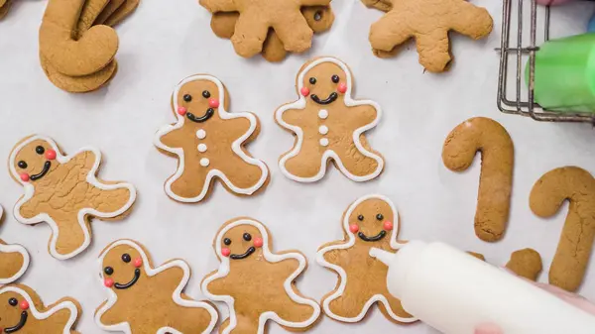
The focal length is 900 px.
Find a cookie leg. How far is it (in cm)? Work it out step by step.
Pixel: (433, 51)
Edges: (432, 32), (435, 71)
Size in the image = √((435 - 432)² + (71 - 32)²) = 39 px
Physical size ≈ 2.9 cm
Distance from the camera = focal length · physical size / size in the image = 900 · 2.9 / 39 = 66.9 cm
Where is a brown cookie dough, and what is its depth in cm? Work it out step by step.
Pixel: (490, 170)
Edges: (473, 118), (499, 239)
Size in the image = √((499 - 473)² + (239 - 118)²) = 124 px
Physical size ≈ 9.1 cm
Distance from the camera = focal length · physical size / size in the image = 900 · 9.1 / 124 = 66.0 cm
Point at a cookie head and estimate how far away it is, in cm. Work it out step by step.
Pixel: (371, 221)
Edges: (347, 230), (394, 213)
Size in the image = √((394 - 347)² + (230 - 213)²) = 50 px
Physical size ≈ 3.7 cm
Distance from the camera = focal length · physical size / size in the image = 900 · 3.7 / 50 = 66.6 cm
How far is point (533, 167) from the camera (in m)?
0.674
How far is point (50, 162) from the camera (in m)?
0.678
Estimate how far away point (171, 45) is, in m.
0.687
